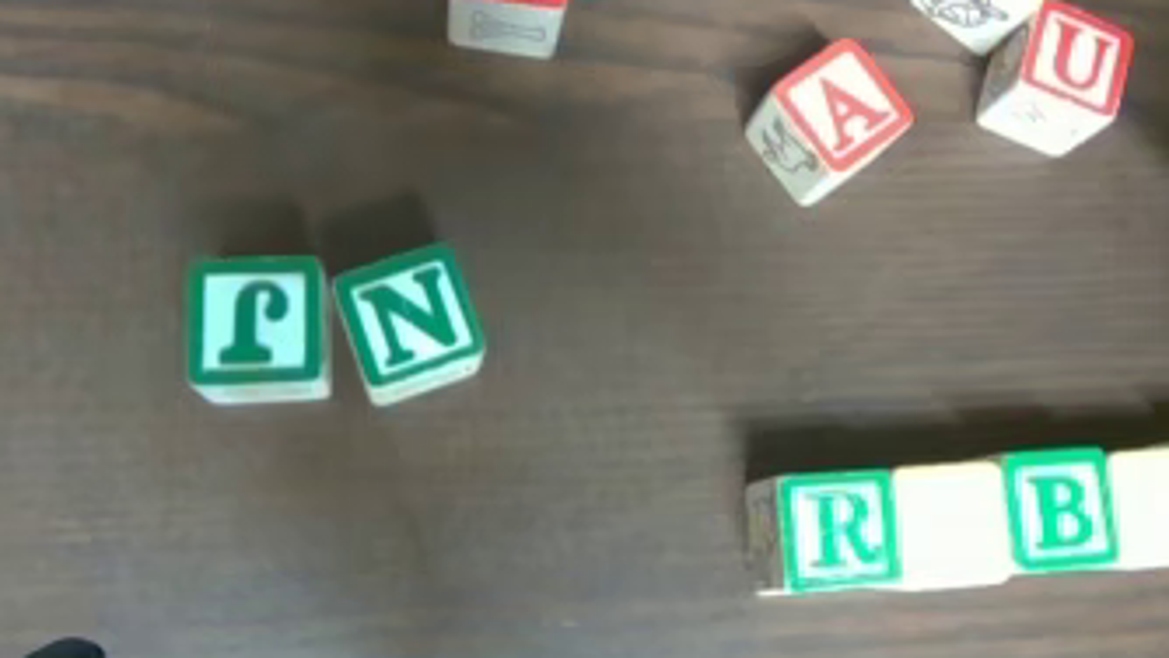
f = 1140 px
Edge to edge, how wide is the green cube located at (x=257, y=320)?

0.030 meters, roughly.

